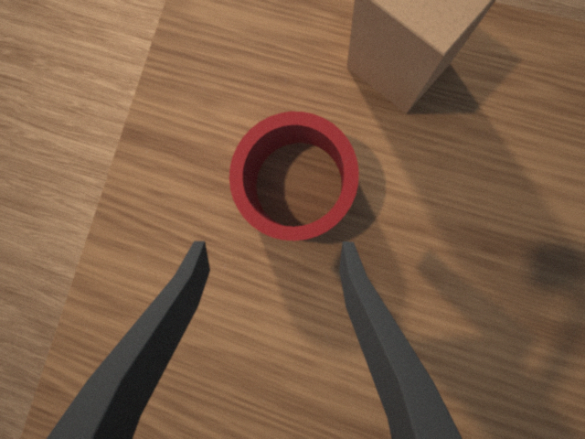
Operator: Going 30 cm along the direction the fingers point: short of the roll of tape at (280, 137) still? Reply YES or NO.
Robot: NO
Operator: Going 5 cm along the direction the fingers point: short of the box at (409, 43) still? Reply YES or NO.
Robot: YES
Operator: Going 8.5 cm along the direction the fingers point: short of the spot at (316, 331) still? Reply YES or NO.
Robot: NO
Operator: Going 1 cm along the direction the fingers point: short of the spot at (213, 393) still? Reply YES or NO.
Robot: YES
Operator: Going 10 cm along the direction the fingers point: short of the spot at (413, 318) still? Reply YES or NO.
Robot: NO
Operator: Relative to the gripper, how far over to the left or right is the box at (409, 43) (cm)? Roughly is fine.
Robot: Just about 8 cm to the right.
